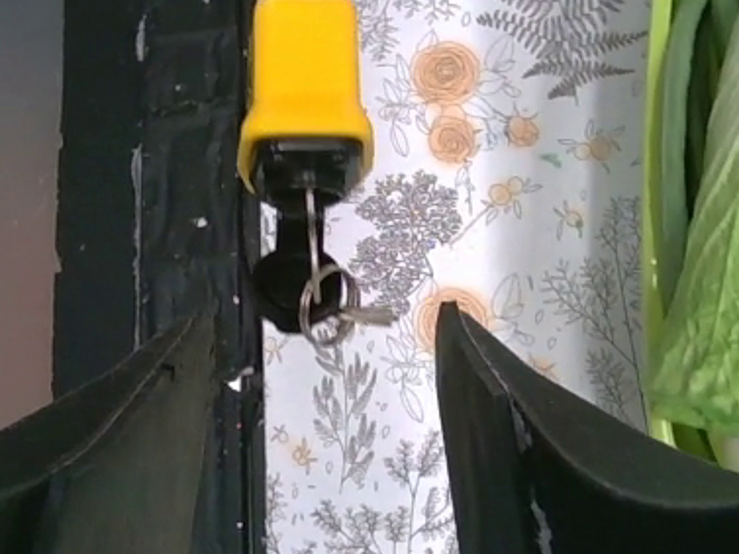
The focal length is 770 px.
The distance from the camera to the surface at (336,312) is eighteen centimetres.
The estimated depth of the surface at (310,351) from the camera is forty-four centimetres.
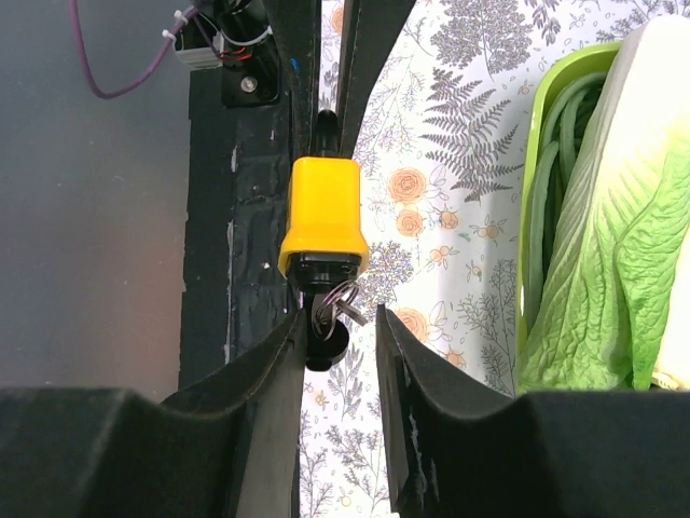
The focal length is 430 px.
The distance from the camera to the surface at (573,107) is thirty-five centimetres.
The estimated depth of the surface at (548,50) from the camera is forty-four centimetres.
